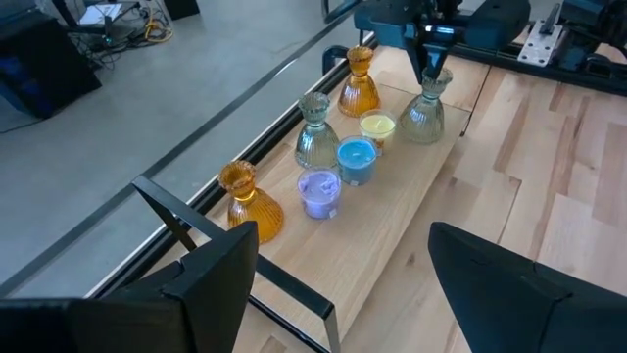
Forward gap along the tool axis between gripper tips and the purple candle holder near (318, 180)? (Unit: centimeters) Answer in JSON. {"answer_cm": 26.1}
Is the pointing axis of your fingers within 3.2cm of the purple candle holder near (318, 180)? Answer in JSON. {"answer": false}
